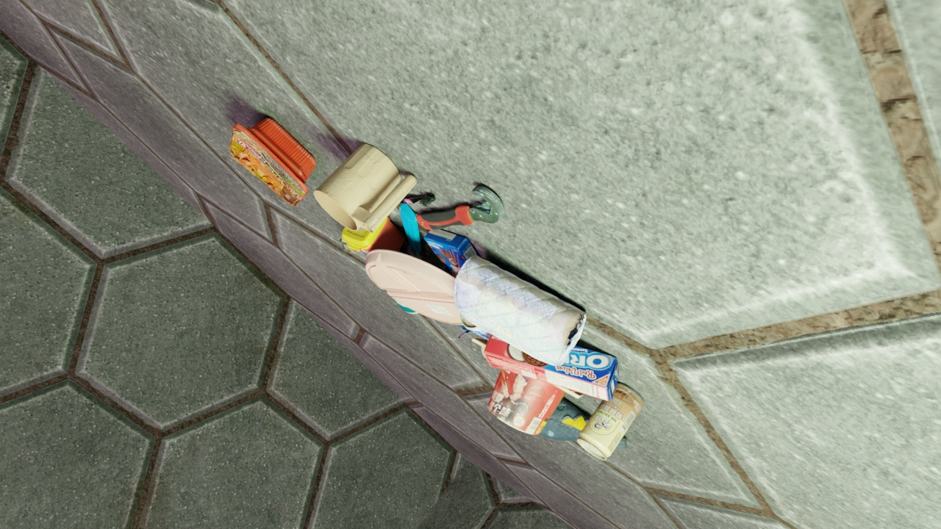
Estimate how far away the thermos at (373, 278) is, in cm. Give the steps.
Opposite edges: (381, 250), (406, 312)
Actual span parallel to the image plane ≈ 13.5 cm
Apparent span = √((406 - 381)² + (312 - 250)²) = 67 px
Focal length ≈ 670 px
Distance = focal length × actual span / apparent span = 670 × 13.5 / 67 = 135.0 cm
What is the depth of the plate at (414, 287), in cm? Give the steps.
Opposite edges: (368, 252), (462, 323)
Actual span parallel to the image plane ≈ 20.8 cm
Apparent span = √((462 - 368)² + (323 - 252)²) = 118 px
Distance = focal length × actual span / apparent span = 670 × 20.8 / 118 = 118.1 cm
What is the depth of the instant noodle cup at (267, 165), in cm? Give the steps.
Opposite edges: (232, 127), (308, 189)
Actual span parallel to the image plane ≈ 17.8 cm
Apparent span = √((308 - 232)² + (189 - 127)²) = 98 px
Distance = focal length × actual span / apparent span = 670 × 17.8 / 98 = 121.7 cm
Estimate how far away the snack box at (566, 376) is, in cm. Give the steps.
Opposite edges: (482, 348), (618, 382)
Actual span parallel to the image plane ≈ 22.0 cm
Apparent span = √((618 - 482)² + (382 - 348)²) = 140 px
Distance = focal length × actual span / apparent span = 670 × 22.0 / 140 = 105.3 cm
